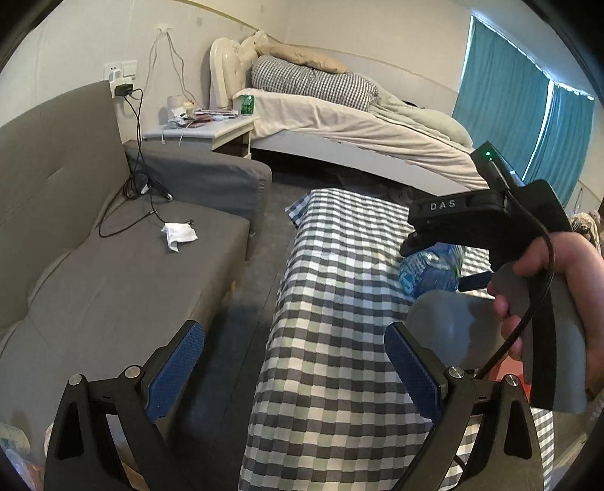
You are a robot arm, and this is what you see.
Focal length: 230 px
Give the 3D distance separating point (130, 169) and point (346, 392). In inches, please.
That's roughly 34.4 in.
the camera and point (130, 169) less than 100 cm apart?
yes
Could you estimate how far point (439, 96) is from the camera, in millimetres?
About 1791 mm from the camera.
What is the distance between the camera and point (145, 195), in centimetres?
The depth is 66.6 cm.
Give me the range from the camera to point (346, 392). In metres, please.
Roughly 0.153 m.
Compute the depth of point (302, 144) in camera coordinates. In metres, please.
About 1.210 m from the camera.
